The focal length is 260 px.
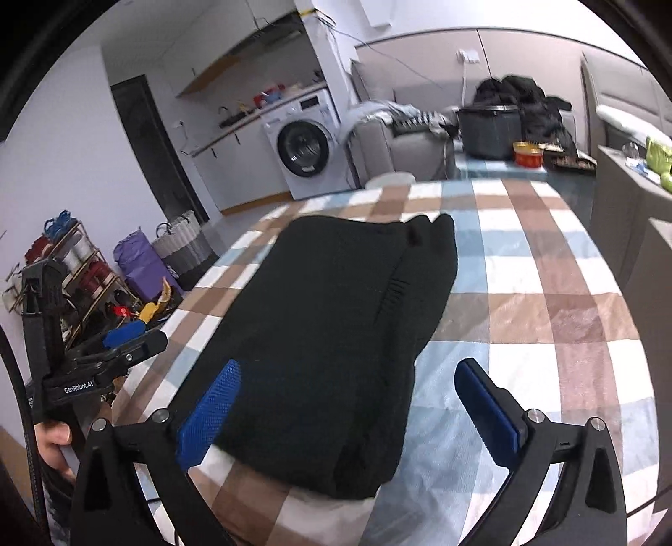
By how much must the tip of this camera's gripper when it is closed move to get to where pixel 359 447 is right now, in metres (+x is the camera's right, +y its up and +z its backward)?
(0.009, -0.073, -0.027)

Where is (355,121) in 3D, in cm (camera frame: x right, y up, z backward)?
(7.6, 123.7, -158.1)

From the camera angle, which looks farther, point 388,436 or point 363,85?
point 363,85

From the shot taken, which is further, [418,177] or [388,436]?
[418,177]

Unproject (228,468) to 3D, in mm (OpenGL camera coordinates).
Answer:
(-112, -169, -183)

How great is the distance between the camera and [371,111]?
5.115ft

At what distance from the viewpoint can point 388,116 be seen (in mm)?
1584

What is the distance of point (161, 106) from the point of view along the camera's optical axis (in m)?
1.85

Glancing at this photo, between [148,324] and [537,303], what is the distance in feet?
3.98

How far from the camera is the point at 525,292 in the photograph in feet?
0.79

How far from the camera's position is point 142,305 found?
1345 millimetres

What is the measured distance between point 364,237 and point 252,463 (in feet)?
1.03

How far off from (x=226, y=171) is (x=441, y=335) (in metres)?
3.02

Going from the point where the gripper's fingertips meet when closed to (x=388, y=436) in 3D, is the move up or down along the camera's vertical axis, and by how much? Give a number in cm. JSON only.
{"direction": "down", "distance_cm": 6.7}

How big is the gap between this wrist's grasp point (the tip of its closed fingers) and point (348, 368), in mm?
95

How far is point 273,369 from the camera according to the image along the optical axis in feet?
0.79

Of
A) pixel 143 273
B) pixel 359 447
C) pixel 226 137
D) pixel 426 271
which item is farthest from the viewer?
pixel 226 137

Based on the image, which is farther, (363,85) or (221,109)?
(221,109)

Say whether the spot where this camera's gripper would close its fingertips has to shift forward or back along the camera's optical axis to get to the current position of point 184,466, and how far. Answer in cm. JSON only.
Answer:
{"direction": "back", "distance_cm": 7.8}

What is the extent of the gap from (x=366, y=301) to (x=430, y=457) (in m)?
0.17

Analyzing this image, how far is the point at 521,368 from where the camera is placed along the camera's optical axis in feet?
0.60

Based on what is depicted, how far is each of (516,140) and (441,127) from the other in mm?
794

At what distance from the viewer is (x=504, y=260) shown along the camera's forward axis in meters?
0.29

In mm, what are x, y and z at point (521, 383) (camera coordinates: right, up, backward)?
(153, -80, -175)

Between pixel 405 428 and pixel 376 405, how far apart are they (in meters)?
0.03

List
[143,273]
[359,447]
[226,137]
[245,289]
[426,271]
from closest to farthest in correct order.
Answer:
[359,447] → [426,271] → [245,289] → [143,273] → [226,137]

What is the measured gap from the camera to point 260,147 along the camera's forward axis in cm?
215.4
